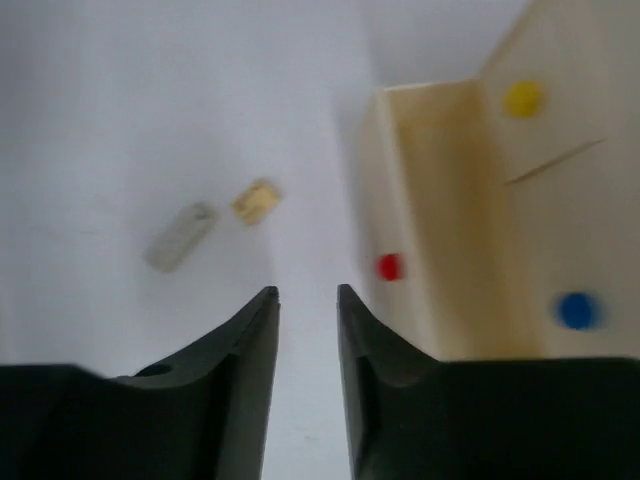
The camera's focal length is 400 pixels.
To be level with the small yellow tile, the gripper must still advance 140 mm.
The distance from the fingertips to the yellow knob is 154 mm.
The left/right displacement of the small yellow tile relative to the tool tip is 40 mm to the left.
